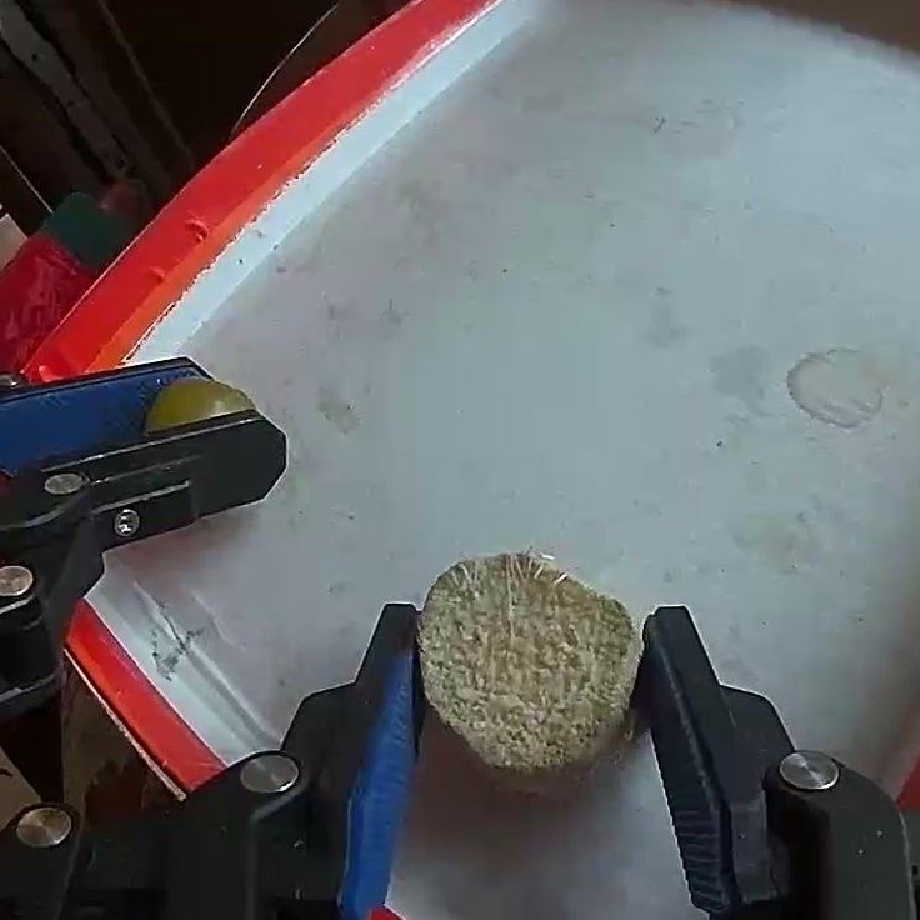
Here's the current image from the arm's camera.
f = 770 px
Input: Which lies at the greater depth: the yellow-green grape @ 191,400 or the beige rough-cut fruit chunk @ 531,660?
Output: The yellow-green grape.
Input: Give me the width of the beige rough-cut fruit chunk @ 531,660, please. Roughly is fine.
Output: Approximately 3 cm.
